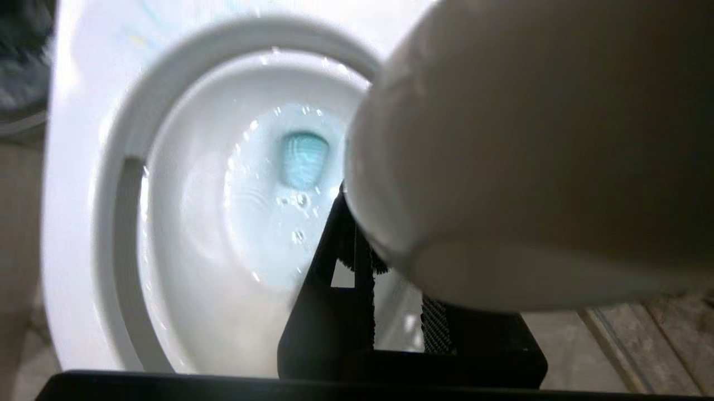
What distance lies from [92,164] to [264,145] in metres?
0.196

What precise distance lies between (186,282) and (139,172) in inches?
4.93

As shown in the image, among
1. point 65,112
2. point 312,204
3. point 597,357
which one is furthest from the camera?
point 597,357

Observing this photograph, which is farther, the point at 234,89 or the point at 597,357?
the point at 597,357

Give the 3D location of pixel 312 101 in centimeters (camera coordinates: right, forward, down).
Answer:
(-5.5, 42.3, -11.5)

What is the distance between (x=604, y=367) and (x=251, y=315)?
0.715 meters

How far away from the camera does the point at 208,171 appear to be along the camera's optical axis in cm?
41.4

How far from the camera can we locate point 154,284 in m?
0.352

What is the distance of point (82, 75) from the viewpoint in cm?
29.3

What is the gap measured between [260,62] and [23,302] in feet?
2.261

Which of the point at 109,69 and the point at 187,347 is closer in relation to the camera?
the point at 109,69

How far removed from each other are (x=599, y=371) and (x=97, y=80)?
3.041 ft

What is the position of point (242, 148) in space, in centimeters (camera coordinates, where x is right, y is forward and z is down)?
(-14.2, 43.5, -6.1)

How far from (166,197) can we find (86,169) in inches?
3.49

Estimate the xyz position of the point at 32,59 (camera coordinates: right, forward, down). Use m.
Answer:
(-0.448, 0.485, -0.190)

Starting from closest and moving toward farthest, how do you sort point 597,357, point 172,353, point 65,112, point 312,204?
point 65,112, point 172,353, point 312,204, point 597,357

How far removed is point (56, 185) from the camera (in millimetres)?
291

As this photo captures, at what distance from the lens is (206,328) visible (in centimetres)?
38.3

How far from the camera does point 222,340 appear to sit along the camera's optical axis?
388mm

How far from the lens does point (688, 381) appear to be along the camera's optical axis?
0.698 metres

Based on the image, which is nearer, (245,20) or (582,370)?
(245,20)

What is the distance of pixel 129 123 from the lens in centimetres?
30.7

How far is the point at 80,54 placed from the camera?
0.292 m
